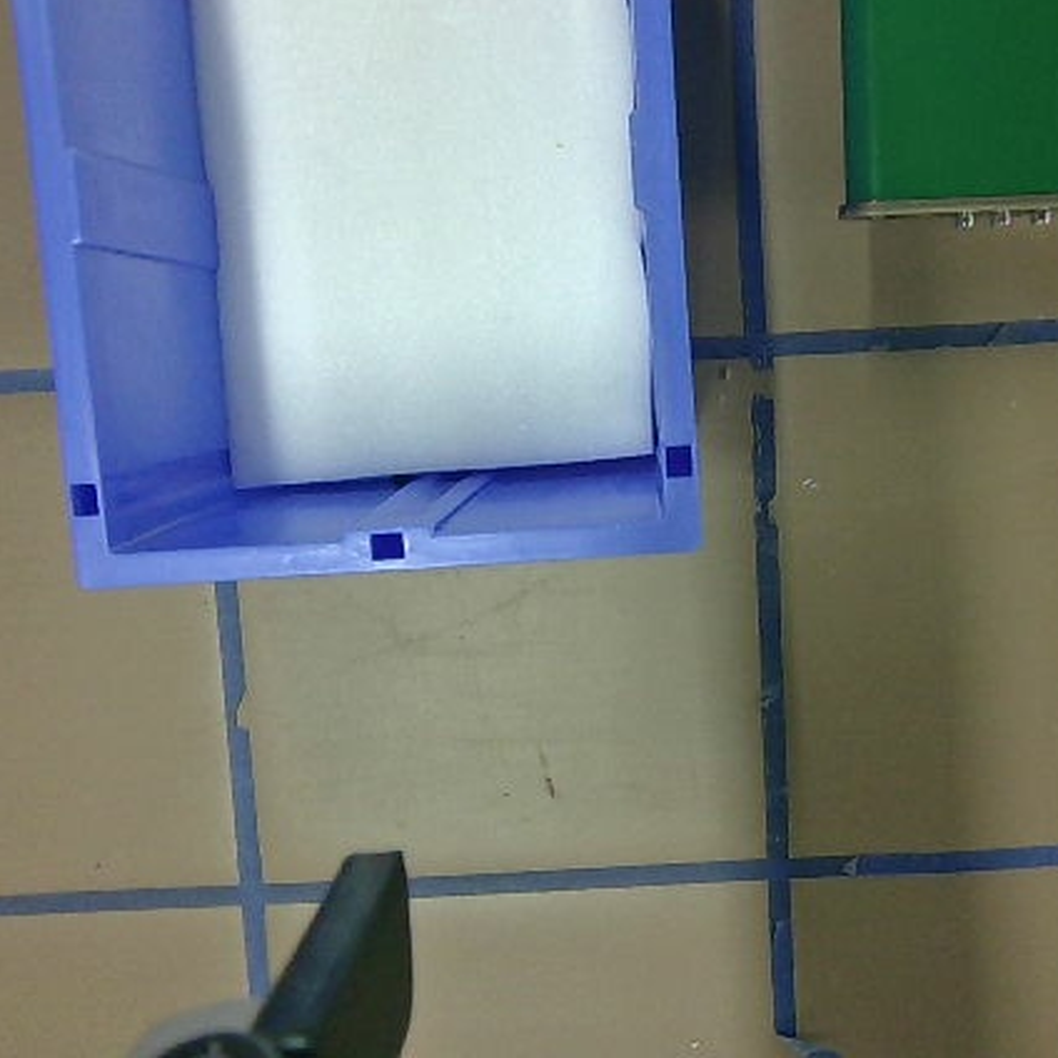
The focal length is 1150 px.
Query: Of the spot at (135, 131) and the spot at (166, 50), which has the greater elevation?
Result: spot at (135, 131)
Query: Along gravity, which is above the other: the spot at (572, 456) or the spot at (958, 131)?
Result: spot at (958, 131)
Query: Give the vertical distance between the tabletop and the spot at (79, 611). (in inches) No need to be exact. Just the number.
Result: 0
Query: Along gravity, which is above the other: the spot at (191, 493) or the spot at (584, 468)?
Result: spot at (191, 493)
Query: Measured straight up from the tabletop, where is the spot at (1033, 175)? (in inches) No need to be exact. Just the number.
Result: 3
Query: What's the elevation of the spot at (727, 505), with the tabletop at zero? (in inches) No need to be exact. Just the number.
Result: 0
